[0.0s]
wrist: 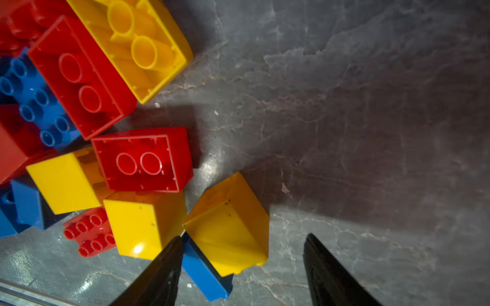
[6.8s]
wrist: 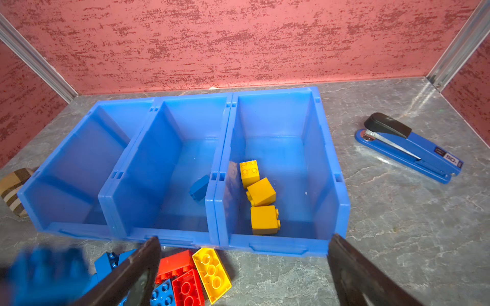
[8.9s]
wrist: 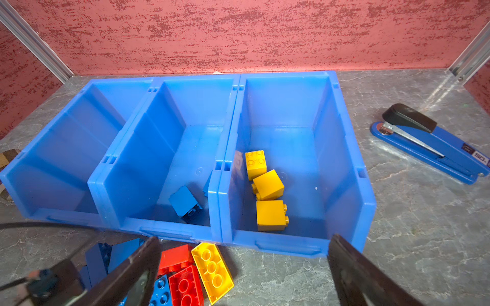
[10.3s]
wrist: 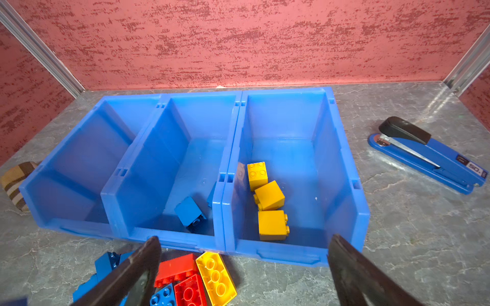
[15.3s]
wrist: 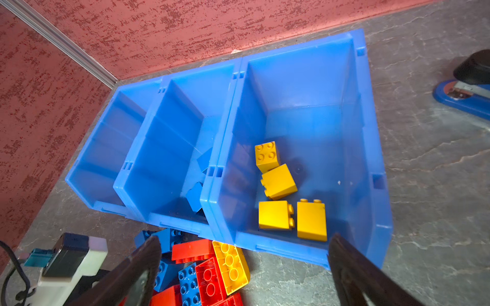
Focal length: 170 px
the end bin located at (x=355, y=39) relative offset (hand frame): right by 5.1 inches, up by 4.2 inches and forward by 6.6 inches
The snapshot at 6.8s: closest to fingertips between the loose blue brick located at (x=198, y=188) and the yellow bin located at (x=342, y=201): the yellow bin
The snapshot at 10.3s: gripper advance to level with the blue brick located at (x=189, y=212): 5.5 inches
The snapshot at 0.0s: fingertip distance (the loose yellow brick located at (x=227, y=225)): 0.7 inches
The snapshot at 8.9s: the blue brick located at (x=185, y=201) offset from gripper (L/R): left by 3.5 inches
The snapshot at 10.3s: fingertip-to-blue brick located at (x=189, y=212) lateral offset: left by 3.4 inches
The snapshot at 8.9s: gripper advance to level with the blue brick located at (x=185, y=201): 5.4 inches
